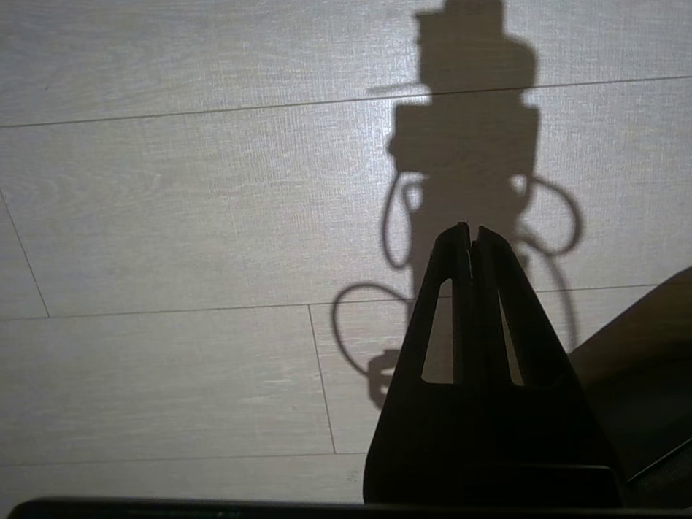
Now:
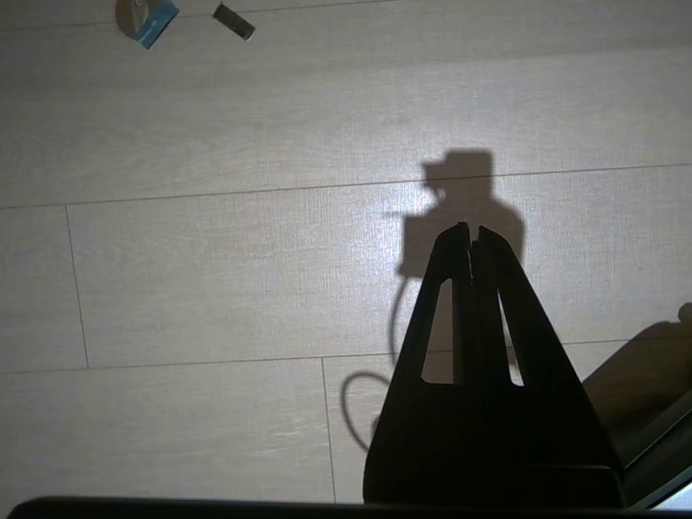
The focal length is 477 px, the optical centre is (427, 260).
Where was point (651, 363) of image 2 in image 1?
[680, 309]
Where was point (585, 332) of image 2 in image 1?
[609, 276]
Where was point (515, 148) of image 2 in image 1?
[539, 51]
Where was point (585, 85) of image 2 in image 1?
out of view
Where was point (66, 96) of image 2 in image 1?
out of view
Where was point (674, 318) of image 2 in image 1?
out of view
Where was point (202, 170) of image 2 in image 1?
[139, 84]
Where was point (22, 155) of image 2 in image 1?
out of view
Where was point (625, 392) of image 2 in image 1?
[648, 339]
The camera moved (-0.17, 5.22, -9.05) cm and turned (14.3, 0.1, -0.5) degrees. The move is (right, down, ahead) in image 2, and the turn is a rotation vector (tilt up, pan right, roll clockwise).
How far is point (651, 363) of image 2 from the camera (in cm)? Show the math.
Same point in image 1: (680, 309)
Lens distortion: small
Corrected for the turn = (680, 309) rotated by (-14.3, -0.1, 0.5) degrees = (693, 437)
Shift in y = 437 - 363 = 74 px
Pixels from centre = 437 - 260 = 177 px
Depth = (focal length × move down - pixels from centre × move ahead) / shift = (477 × 5.22 - 177 × (-9.05)) / 74 = (2489.94 - (-1601.85)) / 74 = 4091.79 / 74 = 55.3 cm
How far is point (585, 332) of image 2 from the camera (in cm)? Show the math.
Same point in image 1: (609, 276)
Lens distortion: small
Corrected for the turn = (609, 276) rotated by (-14.3, -0.1, 0.5) degrees = (615, 400)
Shift in y = 400 - 332 = 68 px
Pixels from centre = 400 - 260 = 140 px
Depth = (focal length × move down - pixels from centre × move ahead) / shift = (477 × 5.22 - 140 × (-9.05)) / 68 = (2489.94 - (-1267)) / 68 = 3756.94 / 68 = 55.2 cm
